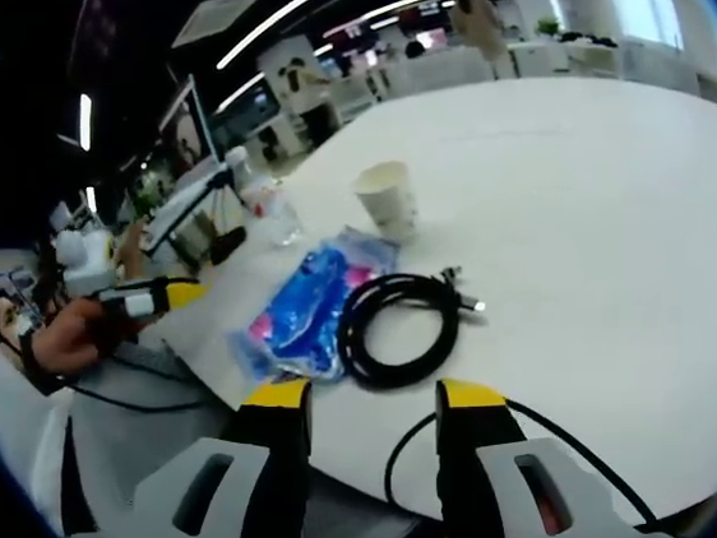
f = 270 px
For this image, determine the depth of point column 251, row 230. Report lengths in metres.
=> 0.555 metres
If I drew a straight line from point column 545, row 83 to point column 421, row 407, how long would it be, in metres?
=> 0.992 metres
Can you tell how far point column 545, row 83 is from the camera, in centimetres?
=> 57.1 centimetres
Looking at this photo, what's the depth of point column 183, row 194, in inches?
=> 22.6 inches
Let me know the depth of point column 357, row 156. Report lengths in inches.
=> 23.8 inches
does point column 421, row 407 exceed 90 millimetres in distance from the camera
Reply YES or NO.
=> YES
